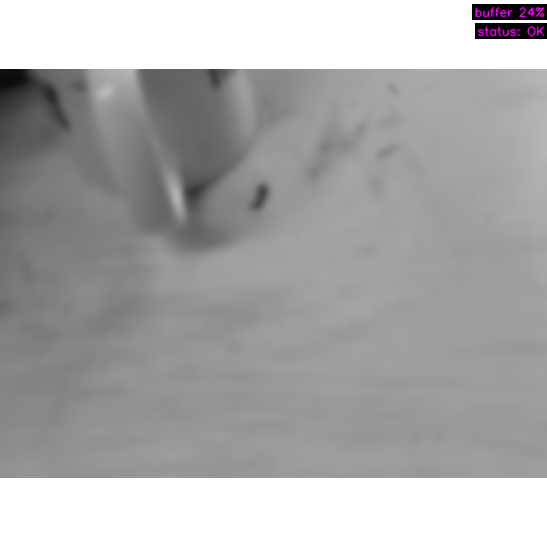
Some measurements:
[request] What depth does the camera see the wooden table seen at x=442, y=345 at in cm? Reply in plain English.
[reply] About 31.5 cm.
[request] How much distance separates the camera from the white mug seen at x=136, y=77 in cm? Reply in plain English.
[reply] I'd say 30.5 cm.
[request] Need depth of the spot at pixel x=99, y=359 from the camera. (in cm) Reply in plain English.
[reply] I'd estimate 33.5 cm.
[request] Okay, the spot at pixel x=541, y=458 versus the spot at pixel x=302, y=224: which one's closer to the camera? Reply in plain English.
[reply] That's the spot at pixel x=541, y=458.
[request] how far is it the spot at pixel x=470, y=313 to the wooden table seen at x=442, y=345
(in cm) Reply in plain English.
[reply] Around 1.7 cm.
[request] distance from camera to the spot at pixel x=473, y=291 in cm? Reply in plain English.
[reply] About 32.7 cm.
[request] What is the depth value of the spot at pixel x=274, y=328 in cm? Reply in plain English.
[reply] About 33.1 cm from the camera.
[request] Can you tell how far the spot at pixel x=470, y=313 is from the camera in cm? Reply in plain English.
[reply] Roughly 32.1 cm from the viewpoint.
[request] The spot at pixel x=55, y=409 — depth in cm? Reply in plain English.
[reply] Around 32.6 cm.
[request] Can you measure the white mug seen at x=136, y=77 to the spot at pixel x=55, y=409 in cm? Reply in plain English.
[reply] Looks like 11.7 cm.
